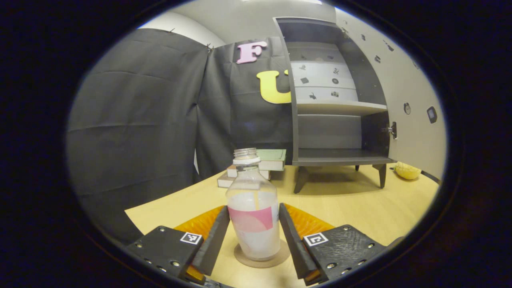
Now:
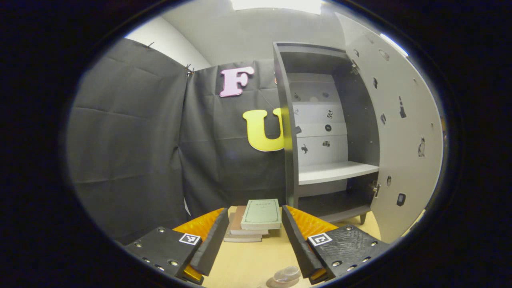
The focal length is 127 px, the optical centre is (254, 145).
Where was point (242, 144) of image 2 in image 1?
[255, 97]
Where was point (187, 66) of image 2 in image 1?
[207, 45]
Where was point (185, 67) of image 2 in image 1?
[205, 46]
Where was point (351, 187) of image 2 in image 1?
[366, 144]
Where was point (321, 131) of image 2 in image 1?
[328, 83]
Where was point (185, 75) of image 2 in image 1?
[206, 51]
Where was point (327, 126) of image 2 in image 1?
[334, 79]
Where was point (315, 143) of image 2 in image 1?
[323, 92]
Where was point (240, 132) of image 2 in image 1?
[253, 88]
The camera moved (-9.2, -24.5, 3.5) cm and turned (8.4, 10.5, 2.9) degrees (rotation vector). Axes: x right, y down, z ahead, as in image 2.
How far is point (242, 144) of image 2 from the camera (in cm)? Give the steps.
Match in image 1: (255, 97)
Lens distortion: too large to triangulate
Depth ≈ 89.5 cm
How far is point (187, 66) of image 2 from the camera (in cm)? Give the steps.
Match in image 1: (207, 45)
Lens distortion: too large to triangulate
Depth ≈ 103.4 cm
